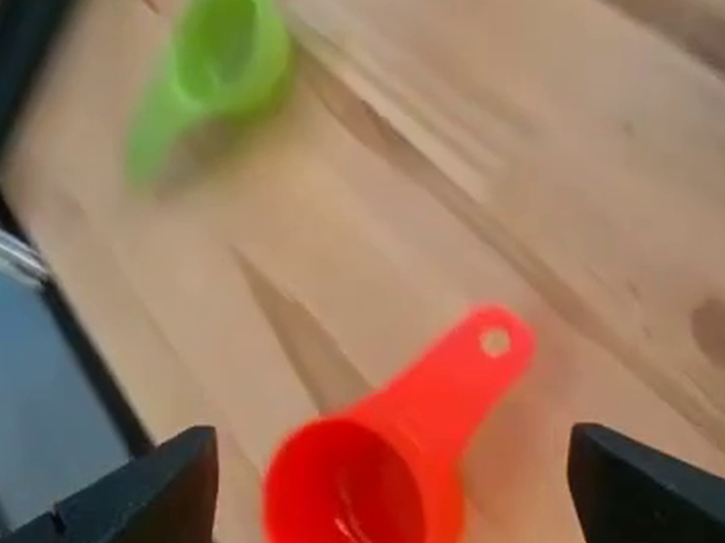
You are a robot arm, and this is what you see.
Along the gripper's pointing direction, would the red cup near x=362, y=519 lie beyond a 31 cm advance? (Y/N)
N
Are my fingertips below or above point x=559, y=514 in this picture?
above
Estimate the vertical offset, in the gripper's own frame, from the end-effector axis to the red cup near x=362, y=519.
13.2 cm down
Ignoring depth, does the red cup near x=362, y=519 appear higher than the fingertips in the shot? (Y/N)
N
